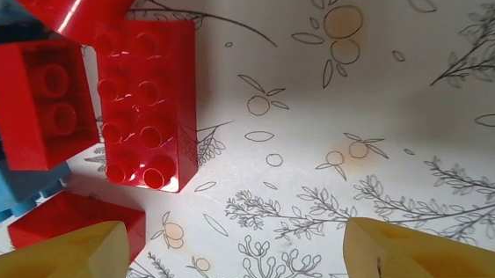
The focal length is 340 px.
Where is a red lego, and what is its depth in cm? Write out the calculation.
Pixel: (37, 83)
Endpoints: (27, 42), (53, 166)
Size in the image = sqrt((53 - 27)**2 + (166 - 42)**2) = 127 px
Real size ~ 4.7 cm
Depth = focal length * real size / size in the image = 340 * 4.7 / 127 = 12.6 cm
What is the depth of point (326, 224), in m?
0.14
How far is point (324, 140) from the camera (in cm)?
12.8
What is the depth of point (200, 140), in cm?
14.3
